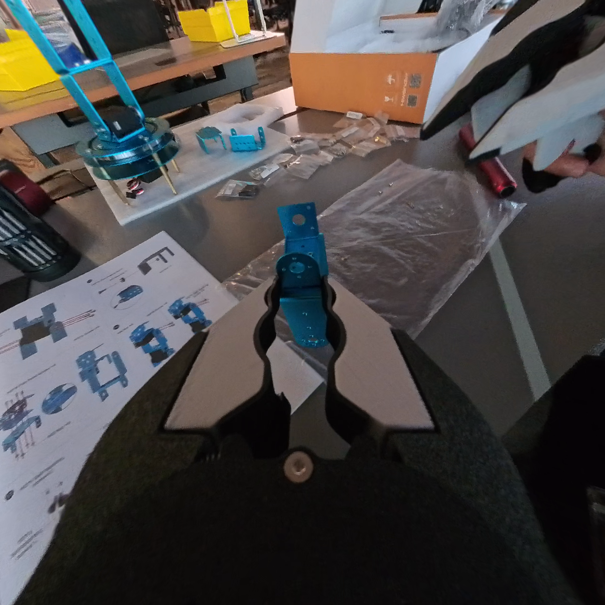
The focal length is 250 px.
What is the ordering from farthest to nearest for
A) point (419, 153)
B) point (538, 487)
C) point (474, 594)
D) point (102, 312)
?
1. point (419, 153)
2. point (102, 312)
3. point (538, 487)
4. point (474, 594)

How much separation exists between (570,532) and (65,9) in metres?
2.294

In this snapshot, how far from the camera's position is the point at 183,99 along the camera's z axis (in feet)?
3.448

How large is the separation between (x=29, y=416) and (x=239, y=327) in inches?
8.96

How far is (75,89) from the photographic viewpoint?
27.6cm

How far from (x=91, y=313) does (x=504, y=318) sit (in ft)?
1.244

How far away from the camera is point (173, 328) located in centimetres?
23.6

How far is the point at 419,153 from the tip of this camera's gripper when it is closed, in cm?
34.6

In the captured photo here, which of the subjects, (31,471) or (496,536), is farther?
(31,471)

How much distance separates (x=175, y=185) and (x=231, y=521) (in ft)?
1.486

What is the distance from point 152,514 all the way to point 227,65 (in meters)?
1.455

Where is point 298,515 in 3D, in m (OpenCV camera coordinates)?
(-0.001, 0.038, 0.045)

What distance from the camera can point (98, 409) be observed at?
0.196m

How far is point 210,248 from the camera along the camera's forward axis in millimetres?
300

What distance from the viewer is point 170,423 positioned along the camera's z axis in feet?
0.207

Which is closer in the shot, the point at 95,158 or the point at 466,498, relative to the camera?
the point at 466,498

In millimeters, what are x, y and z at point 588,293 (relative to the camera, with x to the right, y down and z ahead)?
(234, -8, 208)

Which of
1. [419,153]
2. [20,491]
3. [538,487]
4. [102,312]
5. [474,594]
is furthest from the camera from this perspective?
[419,153]

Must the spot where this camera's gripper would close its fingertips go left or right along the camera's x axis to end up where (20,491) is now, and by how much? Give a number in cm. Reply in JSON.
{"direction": "left", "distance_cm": 18.5}

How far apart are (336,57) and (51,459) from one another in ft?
2.086

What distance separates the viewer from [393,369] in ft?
0.256

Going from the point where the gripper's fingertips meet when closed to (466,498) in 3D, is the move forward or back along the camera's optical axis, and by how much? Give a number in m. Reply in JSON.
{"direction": "back", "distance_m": 0.102}

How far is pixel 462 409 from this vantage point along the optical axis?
67 millimetres

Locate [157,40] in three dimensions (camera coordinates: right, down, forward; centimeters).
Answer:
(-81.4, -146.9, 142.5)

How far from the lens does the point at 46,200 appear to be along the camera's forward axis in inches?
15.22

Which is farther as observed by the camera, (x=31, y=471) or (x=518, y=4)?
(x=31, y=471)

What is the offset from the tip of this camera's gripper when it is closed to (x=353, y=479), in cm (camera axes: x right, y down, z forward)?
(1.0, 4.9, -10.3)
